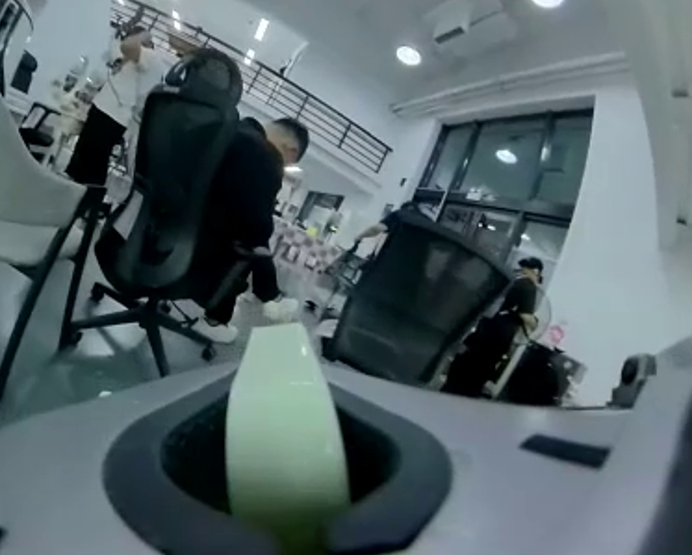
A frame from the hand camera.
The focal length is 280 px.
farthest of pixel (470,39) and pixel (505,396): pixel (470,39)
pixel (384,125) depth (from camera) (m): 6.5
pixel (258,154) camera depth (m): 0.8
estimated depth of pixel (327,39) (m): 4.8
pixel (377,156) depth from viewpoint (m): 6.6
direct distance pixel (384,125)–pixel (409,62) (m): 1.7
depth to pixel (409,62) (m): 5.0
